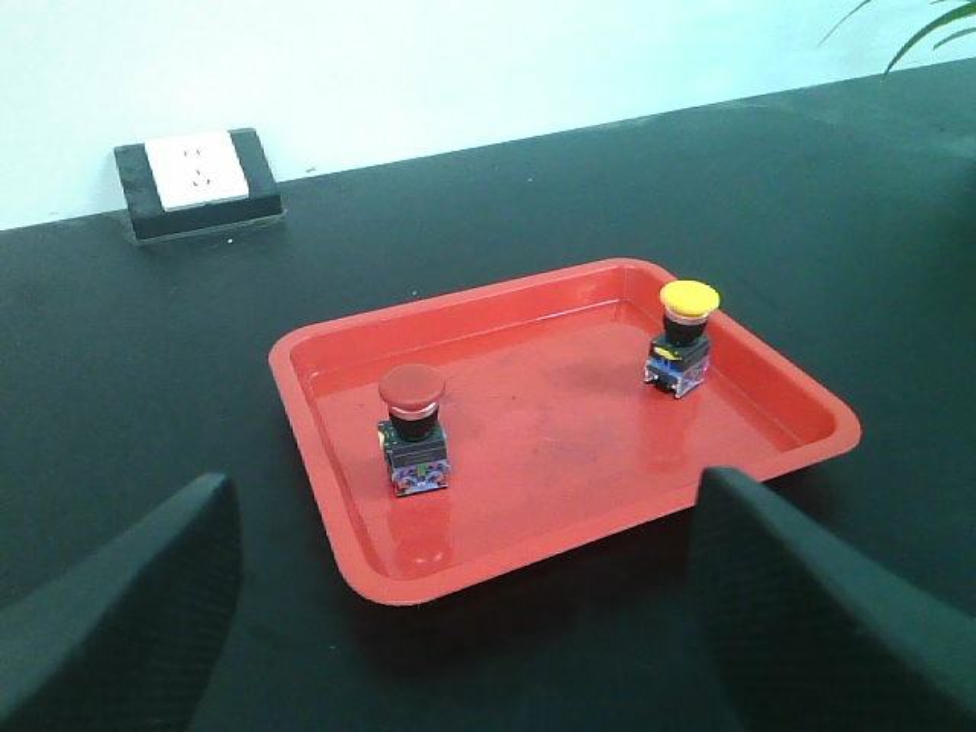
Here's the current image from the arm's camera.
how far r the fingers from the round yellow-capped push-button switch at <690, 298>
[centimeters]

41.6

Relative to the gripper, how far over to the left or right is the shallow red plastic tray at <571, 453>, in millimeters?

right: 68

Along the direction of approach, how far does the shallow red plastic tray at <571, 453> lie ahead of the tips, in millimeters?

324

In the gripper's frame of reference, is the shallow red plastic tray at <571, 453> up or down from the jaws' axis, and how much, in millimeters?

down: 181

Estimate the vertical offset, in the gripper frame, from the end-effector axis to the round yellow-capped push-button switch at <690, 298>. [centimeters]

down: 9.3

